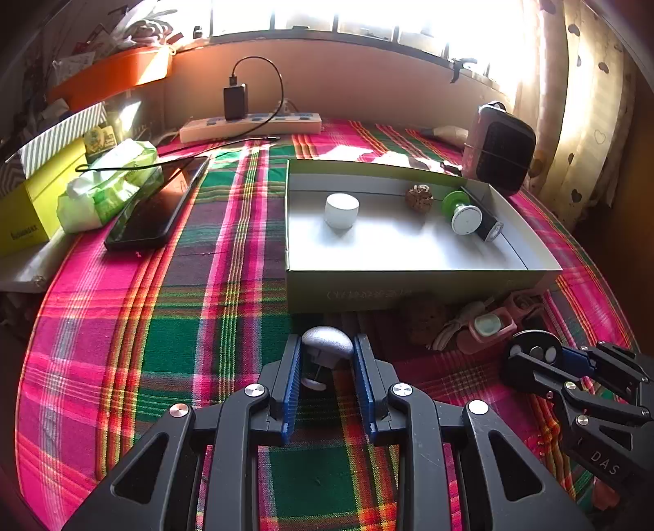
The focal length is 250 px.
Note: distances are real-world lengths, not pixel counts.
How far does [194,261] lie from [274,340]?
0.089 m

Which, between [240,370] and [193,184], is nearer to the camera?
[240,370]

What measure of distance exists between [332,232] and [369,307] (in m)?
0.076

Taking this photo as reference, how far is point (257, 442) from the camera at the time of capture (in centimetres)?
6.4

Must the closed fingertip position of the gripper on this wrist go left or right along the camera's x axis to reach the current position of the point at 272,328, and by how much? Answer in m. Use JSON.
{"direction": "left", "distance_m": 0.031}

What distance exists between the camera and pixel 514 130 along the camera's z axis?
0.768 ft

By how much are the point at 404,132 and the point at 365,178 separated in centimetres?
36.0

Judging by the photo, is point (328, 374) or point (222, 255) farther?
point (222, 255)

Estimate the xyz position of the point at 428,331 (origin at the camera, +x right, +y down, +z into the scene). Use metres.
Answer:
(0.055, 0.029, 0.127)

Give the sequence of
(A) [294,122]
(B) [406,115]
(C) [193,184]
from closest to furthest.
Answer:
1. (C) [193,184]
2. (A) [294,122]
3. (B) [406,115]

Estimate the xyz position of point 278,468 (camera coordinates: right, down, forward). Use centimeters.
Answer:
(-2.2, 8.8, 9.0)

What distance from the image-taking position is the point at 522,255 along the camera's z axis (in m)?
0.204

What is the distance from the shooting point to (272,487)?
8.3 cm

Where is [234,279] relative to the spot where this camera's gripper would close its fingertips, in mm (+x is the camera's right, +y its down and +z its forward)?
(-61, -34, 30)

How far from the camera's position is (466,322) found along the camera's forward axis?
0.452 ft

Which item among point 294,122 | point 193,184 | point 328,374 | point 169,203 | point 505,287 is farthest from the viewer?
point 294,122

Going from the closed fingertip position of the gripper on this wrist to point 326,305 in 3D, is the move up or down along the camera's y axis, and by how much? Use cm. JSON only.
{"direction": "up", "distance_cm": 1.9}

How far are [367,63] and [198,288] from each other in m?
0.570

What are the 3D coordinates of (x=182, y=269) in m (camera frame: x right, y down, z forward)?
(-0.104, -0.006, 0.161)

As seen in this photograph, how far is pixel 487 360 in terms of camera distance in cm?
13.5

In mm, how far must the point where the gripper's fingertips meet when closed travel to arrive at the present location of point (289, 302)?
29

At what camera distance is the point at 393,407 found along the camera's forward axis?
7.4 cm

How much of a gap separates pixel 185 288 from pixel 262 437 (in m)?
0.122

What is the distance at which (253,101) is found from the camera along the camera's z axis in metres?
0.443

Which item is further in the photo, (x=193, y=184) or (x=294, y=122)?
(x=294, y=122)

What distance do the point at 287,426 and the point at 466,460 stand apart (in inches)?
2.25

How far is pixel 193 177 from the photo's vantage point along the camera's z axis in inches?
9.08
